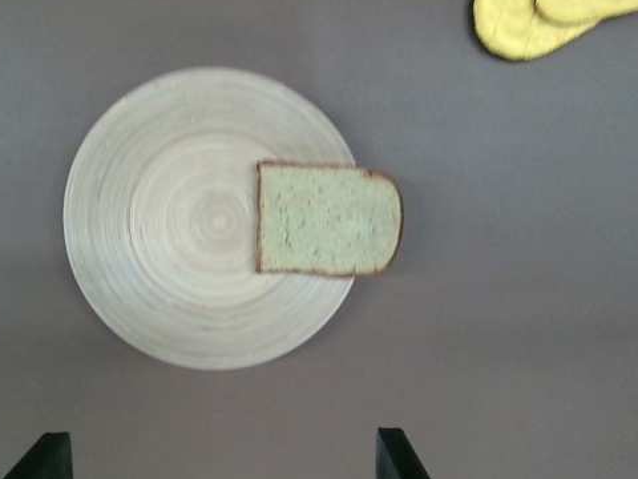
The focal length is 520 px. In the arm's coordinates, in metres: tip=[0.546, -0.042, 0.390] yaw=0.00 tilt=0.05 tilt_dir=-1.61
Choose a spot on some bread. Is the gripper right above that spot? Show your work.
Bread: at (330, 220)
Spot straight below the gripper: (250, 253)
Offset right in the picture ≈ 0.079 m
Offset up in the picture ≈ 0.038 m
Picture right, in the arm's axes = (cos(yaw), sin(yaw)) = (cos(0.00), sin(0.00)) = (1.000, 0.000)
Picture up, in the arm's axes = (-sin(yaw), cos(yaw)) = (0.000, 1.000)
Move = offset right × picture right + offset up × picture up = 0.079 × (1.000, 0.000) + 0.038 × (0.000, 1.000) = (0.079, 0.038) m
Goal = tip + move = (0.546, -0.042) + (0.079, 0.038) = (0.625, -0.004) m
Distance to move = √(0.079² + 0.038²) = 0.088 m
Lined up (within 0.02 m)? 0.088 ≥ 0.02, so no
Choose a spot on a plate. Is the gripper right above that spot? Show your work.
Plate: at (162, 186)
Spot straight below the gripper: (250, 253)
Offset right in the picture ≈ -0.089 m
Offset up in the picture ≈ 0.072 m
Picture right, in the arm's axes = (cos(yaw), sin(yaw)) = (cos(0.00), sin(0.00)) = (1.000, 0.000)
Picture up, in the arm's axes = (-sin(yaw), cos(yaw)) = (0.000, 1.000)
Move = offset right × picture right + offset up × picture up = -0.089 × (1.000, 0.000) + 0.072 × (0.000, 1.000) = (-0.089, 0.072) m
Goal = tip + move = (0.546, -0.042) + (-0.089, 0.072) = (0.457, 0.030) m
Distance to move = √((-0.089)² + 0.072²) = 0.114 m
Lined up (within 0.02 m)? 0.114 ≥ 0.02, so no
